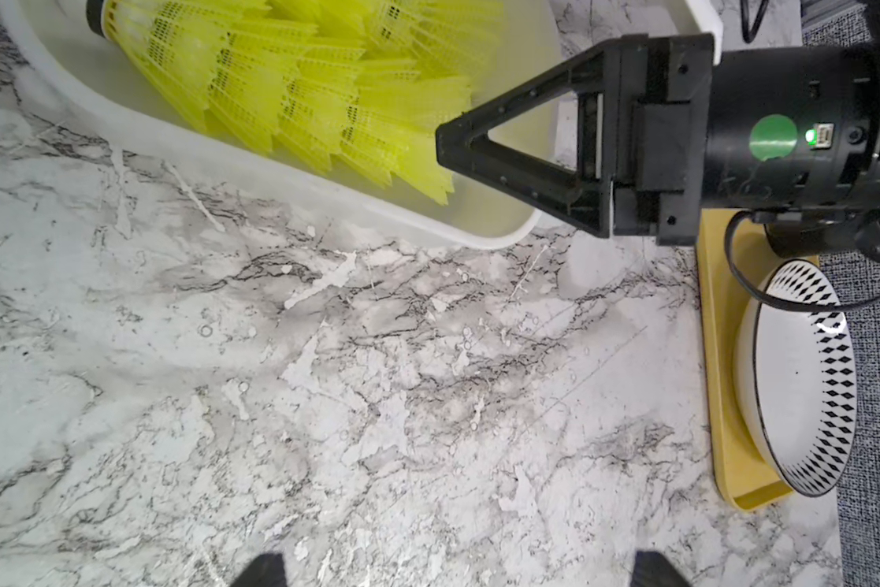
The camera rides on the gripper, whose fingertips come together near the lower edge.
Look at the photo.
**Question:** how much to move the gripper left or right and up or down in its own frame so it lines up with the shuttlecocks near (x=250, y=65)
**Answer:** Left 8.6 cm, up 6.2 cm.

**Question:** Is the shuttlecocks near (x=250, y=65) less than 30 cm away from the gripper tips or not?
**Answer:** Yes.

